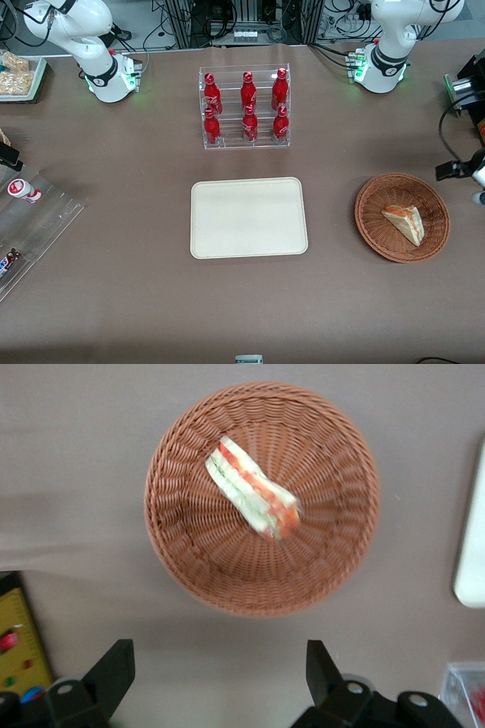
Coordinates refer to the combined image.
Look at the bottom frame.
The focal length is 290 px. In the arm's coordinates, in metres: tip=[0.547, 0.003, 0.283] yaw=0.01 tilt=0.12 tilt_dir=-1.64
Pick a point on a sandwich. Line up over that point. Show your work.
Sandwich: at (253, 497)
Going straight down, the gripper lands at: (236, 533)
Offset right in the picture ≈ 0.022 m
Offset up in the picture ≈ 0.059 m
Picture right, in the arm's axes = (cos(yaw), sin(yaw)) = (cos(0.01), sin(0.01)) = (1.000, 0.010)
Picture up, in the arm's axes = (-sin(yaw), cos(yaw)) = (-0.010, 1.000)
Move = offset right × picture right + offset up × picture up = 0.022 × (1.000, 0.010) + 0.059 × (-0.010, 1.000) = (0.021, 0.059) m
New position = tip + move = (0.547, 0.003) + (0.021, 0.059) = (0.568, 0.062) m
Distance to move = √(0.021² + 0.059²) = 0.063 m
Lined up already (within 0.02 m)? 0.063 ≥ 0.02, so no
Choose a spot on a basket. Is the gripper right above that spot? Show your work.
Basket: at (190, 561)
Going straight down, the gripper lands at: (236, 533)
Offset right in the picture ≈ -0.065 m
Offset up in the picture ≈ -0.036 m
Picture right, in the arm's axes = (cos(yaw), sin(yaw)) = (cos(0.01), sin(0.01)) = (1.000, 0.010)
Picture up, in the arm's axes = (-sin(yaw), cos(yaw)) = (-0.010, 1.000)
Move = offset right × picture right + offset up × picture up = -0.065 × (1.000, 0.010) + (-0.036) × (-0.010, 1.000) = (-0.065, -0.037) m
New position = tip + move = (0.547, 0.003) + (-0.065, -0.037) = (0.482, -0.034) m
Distance to move = √((-0.065)² + (-0.037)²) = 0.075 m
Lined up (within 0.02 m)? 0.075 ≥ 0.02, so no
